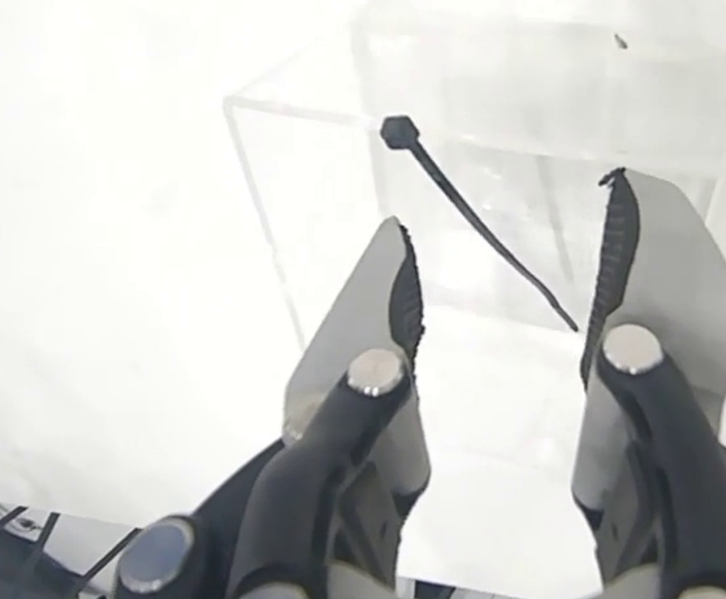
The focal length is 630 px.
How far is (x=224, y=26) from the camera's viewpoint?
0.485 ft

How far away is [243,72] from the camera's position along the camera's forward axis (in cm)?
15.5

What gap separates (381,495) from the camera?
80 millimetres

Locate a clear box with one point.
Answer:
(281,190)

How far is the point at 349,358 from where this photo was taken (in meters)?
0.09

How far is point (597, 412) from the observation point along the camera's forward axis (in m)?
0.07

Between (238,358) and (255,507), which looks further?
(238,358)

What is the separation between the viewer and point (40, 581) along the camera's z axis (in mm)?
2811

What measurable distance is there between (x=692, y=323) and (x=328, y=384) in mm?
50

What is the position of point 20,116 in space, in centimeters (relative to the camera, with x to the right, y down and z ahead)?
(-10.2, -5.9, 20.8)

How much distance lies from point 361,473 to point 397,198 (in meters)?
0.10

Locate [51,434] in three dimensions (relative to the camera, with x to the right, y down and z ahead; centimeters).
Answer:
(-17.4, 7.5, 41.6)

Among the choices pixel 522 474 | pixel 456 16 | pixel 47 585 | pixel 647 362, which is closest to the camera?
pixel 647 362

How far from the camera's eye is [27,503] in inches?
21.75

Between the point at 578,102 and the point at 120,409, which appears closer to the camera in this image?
the point at 578,102

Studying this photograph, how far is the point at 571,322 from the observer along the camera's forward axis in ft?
0.52

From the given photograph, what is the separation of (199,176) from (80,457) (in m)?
0.30

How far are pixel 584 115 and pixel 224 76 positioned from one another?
0.308 feet
